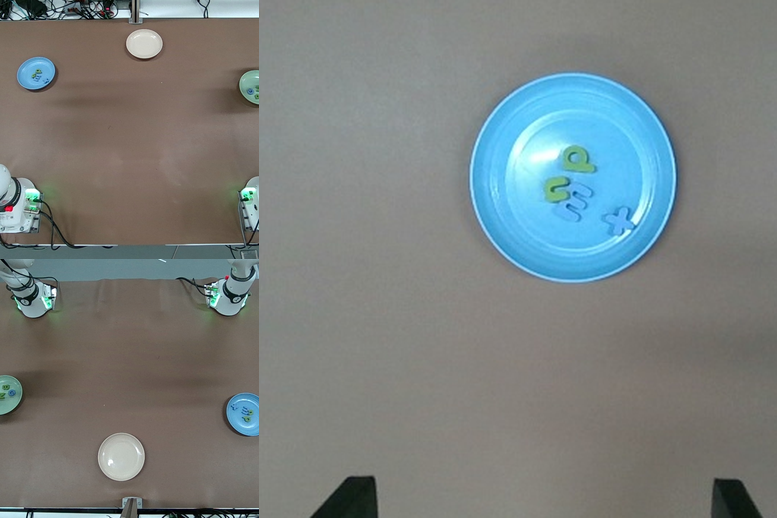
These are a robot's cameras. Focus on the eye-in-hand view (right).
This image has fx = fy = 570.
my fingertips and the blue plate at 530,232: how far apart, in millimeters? About 435mm straight-line.
